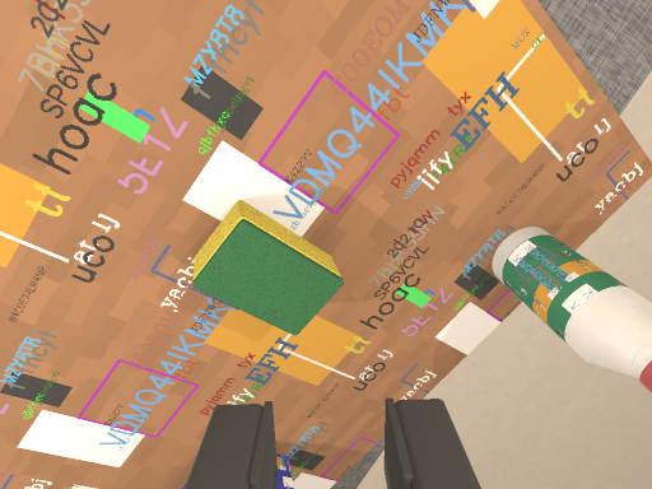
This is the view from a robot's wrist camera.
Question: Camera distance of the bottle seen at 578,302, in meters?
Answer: 0.284 meters

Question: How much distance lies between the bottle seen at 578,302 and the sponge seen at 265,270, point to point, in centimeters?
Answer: 21.4 centimeters

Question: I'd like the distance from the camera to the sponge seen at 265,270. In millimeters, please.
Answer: 271 millimeters

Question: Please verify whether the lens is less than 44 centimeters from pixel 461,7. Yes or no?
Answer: yes

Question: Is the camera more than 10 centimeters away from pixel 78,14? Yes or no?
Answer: yes

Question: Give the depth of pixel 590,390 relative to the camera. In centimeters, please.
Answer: 224.4 centimeters

